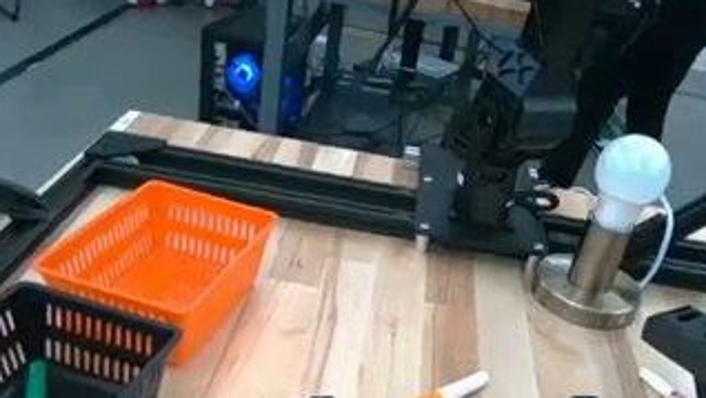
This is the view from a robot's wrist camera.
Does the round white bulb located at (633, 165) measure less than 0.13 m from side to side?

Yes.

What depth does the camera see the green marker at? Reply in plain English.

0.434 m from the camera.

